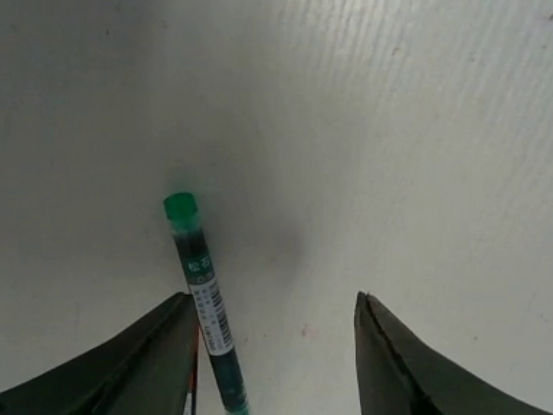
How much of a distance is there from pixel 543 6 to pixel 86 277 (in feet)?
0.533

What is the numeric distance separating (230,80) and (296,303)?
0.081 meters

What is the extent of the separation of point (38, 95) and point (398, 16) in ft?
0.335

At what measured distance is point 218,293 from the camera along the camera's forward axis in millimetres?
192

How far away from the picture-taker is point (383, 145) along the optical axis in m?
0.176

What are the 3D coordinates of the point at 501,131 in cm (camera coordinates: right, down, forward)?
(7.1, -2.4, 17.7)

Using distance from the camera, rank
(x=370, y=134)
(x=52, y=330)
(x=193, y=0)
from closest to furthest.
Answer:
(x=193, y=0), (x=370, y=134), (x=52, y=330)

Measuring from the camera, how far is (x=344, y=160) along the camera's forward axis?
177 millimetres

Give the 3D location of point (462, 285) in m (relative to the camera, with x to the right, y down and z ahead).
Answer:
(0.067, 0.028, 0.202)

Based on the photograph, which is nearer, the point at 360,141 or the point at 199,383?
the point at 360,141

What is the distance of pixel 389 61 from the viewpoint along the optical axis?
165mm

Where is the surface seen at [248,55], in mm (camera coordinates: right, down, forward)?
(-8, -42, 161)

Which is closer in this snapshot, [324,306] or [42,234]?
[42,234]

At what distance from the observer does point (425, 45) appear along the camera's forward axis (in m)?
0.164

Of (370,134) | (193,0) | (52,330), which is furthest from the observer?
(52,330)

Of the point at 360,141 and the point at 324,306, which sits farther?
the point at 324,306

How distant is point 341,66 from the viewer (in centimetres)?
16.4

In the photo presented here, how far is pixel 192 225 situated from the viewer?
0.177m

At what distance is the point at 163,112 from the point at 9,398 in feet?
0.336

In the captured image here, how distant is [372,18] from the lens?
0.159 m

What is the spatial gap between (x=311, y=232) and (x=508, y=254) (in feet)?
0.237

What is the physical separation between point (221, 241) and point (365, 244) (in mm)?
48

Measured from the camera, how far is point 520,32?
0.164m
